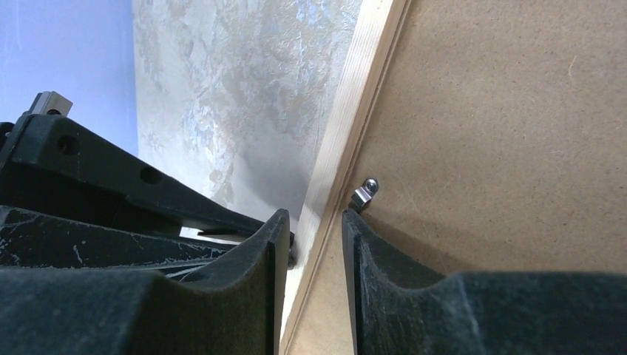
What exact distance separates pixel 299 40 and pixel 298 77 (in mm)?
20

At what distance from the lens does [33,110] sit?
0.431 feet

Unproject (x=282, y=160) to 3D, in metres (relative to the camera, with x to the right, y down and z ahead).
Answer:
(-0.024, -0.014, 0.207)

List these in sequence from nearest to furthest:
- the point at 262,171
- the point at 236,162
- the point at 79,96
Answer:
1. the point at 262,171
2. the point at 236,162
3. the point at 79,96

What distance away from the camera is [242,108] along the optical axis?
0.24 m

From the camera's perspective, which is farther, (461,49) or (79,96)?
(79,96)

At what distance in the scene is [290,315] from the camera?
201 millimetres

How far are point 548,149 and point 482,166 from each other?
19 mm

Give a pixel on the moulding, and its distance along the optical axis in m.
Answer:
[355,103], 0.129 m

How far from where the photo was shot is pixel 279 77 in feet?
0.65

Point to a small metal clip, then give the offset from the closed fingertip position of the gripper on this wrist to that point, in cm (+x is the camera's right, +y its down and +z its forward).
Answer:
(364,194), offset (2.2, -1.0, -0.6)

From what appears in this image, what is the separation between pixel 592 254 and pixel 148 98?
46.0cm

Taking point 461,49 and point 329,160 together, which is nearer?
point 461,49

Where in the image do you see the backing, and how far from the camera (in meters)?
(503, 133), 0.099 meters

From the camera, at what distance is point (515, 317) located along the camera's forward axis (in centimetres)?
3.1

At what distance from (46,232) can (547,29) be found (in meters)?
0.17

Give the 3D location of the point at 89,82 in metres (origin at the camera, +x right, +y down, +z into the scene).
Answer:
(-0.325, -0.142, 0.449)

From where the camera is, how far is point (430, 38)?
0.11 meters

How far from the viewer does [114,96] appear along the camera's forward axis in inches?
18.72

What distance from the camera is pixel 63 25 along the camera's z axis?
406mm
